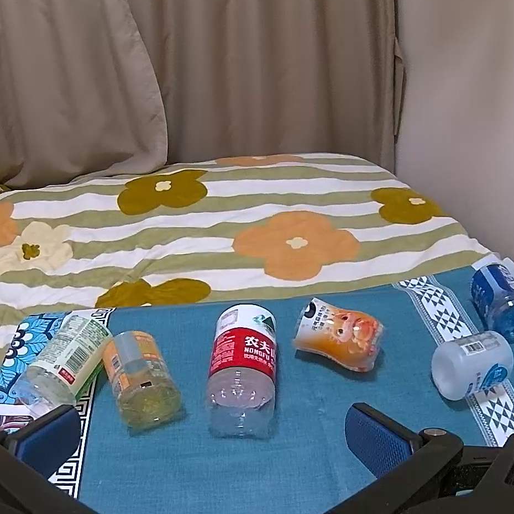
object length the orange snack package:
8.4 centimetres
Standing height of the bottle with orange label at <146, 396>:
5.8 centimetres
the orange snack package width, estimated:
5.2 centimetres
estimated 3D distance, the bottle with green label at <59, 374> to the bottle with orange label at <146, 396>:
8.8 centimetres
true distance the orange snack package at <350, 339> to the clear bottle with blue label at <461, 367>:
11.5 centimetres
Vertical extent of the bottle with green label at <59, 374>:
6.2 centimetres
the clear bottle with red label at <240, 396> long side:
12.9 centimetres
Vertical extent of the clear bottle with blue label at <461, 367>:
6.0 centimetres
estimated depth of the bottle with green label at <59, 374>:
36.6 centimetres
